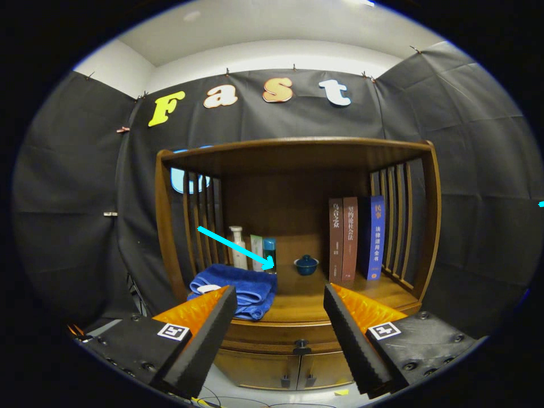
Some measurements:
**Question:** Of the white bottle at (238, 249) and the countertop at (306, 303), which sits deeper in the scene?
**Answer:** The white bottle.

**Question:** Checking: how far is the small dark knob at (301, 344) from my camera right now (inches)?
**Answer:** 10.4 inches.

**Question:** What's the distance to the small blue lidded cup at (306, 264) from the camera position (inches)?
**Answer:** 20.0 inches.

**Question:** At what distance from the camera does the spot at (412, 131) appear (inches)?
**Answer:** 31.6 inches.

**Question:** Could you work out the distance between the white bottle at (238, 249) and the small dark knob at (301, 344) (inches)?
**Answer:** 14.1 inches.

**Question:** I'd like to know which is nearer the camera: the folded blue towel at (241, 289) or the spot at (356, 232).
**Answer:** The folded blue towel at (241, 289).

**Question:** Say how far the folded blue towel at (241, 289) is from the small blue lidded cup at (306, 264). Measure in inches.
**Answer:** 9.1 inches.

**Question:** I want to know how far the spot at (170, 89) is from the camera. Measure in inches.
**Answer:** 40.9 inches.

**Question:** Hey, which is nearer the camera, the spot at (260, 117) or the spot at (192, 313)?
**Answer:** The spot at (192, 313).

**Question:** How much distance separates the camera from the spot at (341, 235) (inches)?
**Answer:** 18.0 inches.

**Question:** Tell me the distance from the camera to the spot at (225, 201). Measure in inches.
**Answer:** 26.6 inches.

